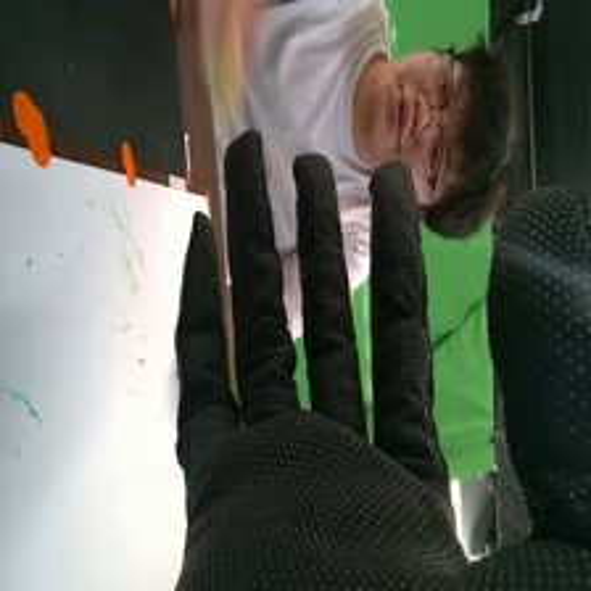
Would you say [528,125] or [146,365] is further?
[528,125]

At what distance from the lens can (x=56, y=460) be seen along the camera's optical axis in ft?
0.504

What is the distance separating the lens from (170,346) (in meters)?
0.281

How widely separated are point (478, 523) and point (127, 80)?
10.501ft

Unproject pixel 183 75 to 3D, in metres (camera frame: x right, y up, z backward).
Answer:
(-0.136, 0.146, -0.352)

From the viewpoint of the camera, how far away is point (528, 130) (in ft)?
6.615

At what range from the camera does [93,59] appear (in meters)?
0.199

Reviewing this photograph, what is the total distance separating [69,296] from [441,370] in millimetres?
1297

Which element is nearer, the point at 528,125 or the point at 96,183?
the point at 96,183

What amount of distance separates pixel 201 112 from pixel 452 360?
116.0 centimetres

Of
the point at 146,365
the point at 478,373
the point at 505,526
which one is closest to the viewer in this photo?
the point at 146,365

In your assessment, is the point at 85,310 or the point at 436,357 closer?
the point at 85,310

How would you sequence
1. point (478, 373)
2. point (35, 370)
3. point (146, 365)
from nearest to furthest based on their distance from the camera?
point (35, 370)
point (146, 365)
point (478, 373)

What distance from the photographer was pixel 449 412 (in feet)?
4.037

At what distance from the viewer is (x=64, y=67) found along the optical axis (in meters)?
0.175

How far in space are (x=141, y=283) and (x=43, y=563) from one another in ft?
0.406

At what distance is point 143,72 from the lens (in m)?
0.263

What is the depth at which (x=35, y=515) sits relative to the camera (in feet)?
0.464

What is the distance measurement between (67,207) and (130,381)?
0.263 ft

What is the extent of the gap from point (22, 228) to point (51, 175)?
26 mm

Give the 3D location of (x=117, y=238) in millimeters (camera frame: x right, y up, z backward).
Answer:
(-130, 22, -213)

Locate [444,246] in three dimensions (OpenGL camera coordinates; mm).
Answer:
(614, 111, -1247)

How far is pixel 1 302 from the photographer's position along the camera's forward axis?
0.132 m
